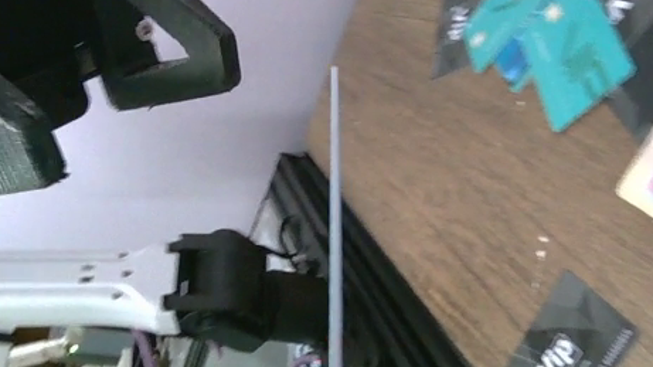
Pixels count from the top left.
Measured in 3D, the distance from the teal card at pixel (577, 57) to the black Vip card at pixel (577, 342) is 158 mm.
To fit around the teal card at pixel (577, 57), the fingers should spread 55 mm.
